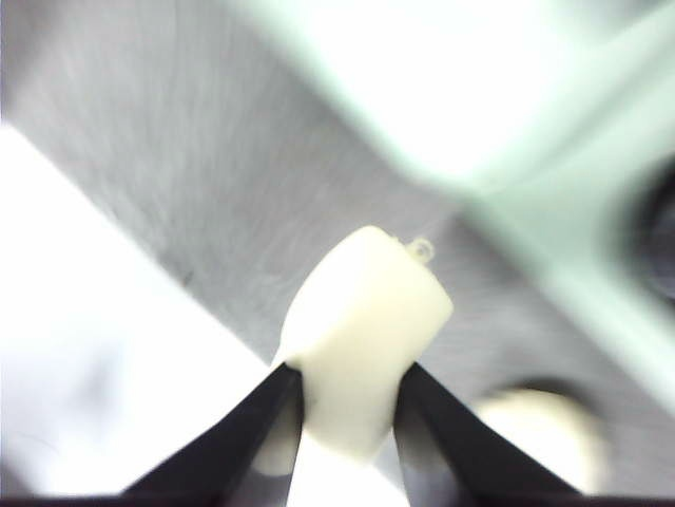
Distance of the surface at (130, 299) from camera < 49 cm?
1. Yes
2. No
1
